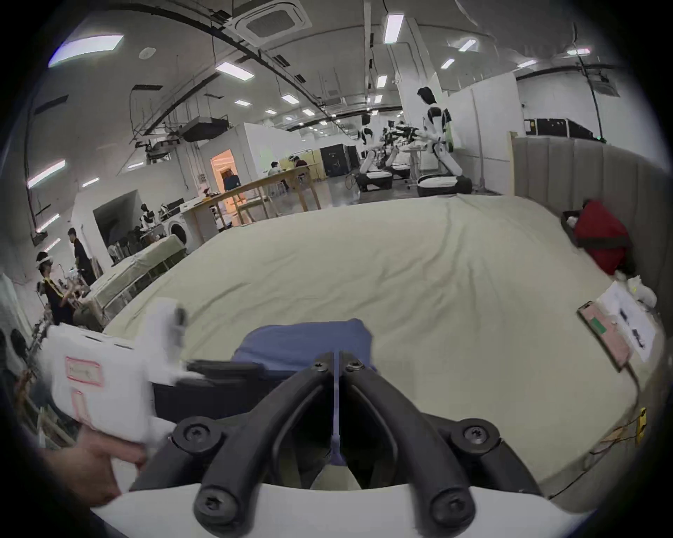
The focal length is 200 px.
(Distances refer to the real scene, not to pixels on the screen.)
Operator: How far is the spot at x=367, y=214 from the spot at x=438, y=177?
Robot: Straight-line distance, the spot at x=367, y=214 to the spot at x=438, y=177: 185.8 cm.
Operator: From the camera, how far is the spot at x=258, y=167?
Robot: The spot at x=258, y=167 lies at roughly 613.2 cm from the camera.
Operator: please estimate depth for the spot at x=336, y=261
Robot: Measured from the camera, the spot at x=336, y=261 is 52.1 cm away.
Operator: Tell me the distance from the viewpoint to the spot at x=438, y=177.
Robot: The distance from the camera to the spot at x=438, y=177 is 205.8 cm.
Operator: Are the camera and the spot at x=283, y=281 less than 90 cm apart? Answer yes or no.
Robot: yes
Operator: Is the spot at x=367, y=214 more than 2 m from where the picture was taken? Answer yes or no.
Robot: no
